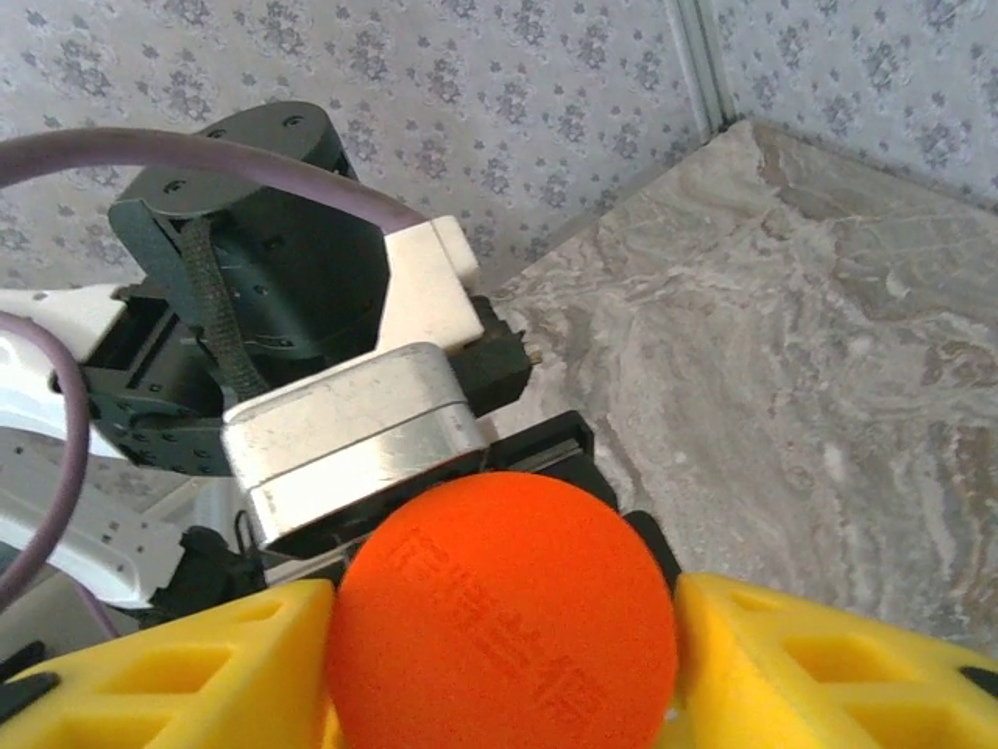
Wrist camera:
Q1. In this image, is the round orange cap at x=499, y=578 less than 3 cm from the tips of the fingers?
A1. Yes

